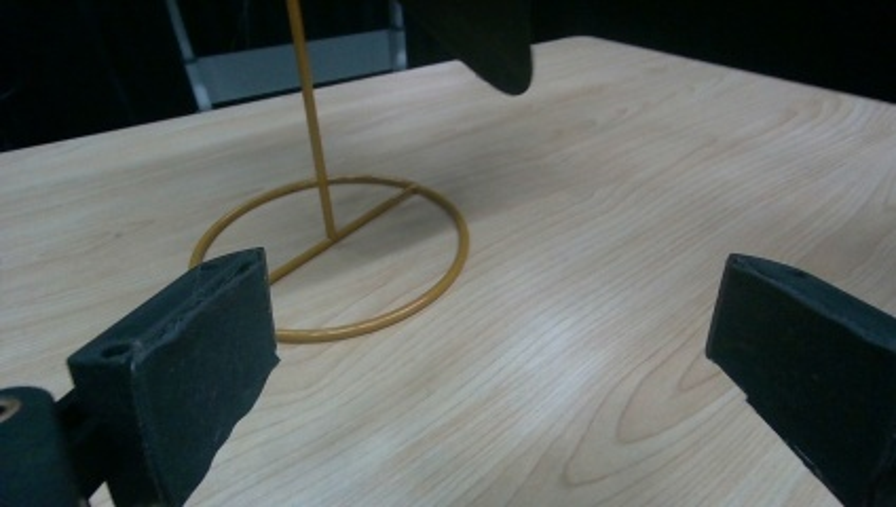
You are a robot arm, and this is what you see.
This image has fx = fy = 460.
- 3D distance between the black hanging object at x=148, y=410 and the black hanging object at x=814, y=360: 4.2 inches
